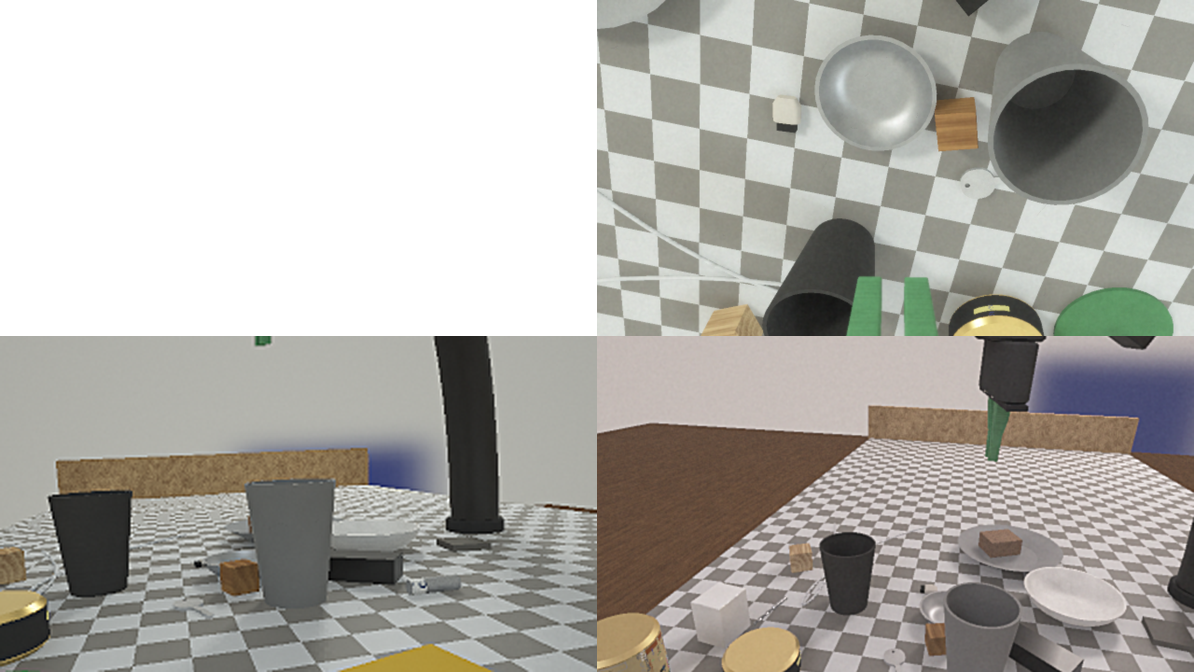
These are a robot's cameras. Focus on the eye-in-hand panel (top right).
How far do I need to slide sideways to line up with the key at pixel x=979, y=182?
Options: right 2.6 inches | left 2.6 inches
right 2.6 inches
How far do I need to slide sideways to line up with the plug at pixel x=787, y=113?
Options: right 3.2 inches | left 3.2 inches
left 3.2 inches
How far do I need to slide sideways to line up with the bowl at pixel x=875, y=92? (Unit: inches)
Left 0.6 inches
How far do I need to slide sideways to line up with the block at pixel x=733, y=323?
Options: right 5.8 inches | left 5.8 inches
left 5.8 inches
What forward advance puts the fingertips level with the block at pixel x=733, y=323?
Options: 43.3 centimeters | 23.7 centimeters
23.7 centimeters
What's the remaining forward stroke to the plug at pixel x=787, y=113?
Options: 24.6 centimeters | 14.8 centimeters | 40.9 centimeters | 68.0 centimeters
24.6 centimeters
